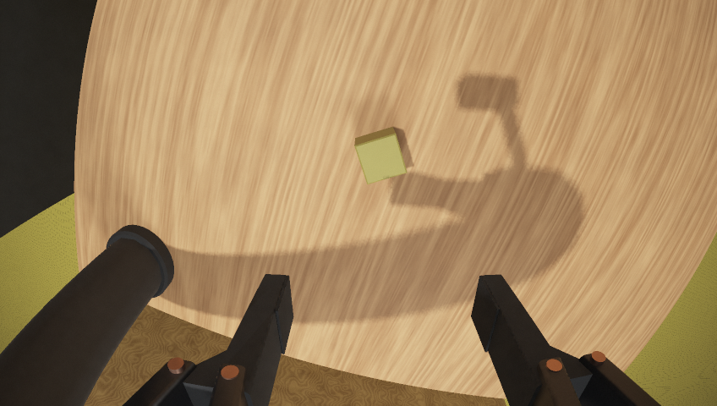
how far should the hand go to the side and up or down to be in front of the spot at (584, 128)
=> Right: 21.6cm, up: 4.0cm
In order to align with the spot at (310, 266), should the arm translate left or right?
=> Left
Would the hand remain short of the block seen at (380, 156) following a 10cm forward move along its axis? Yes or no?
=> Yes
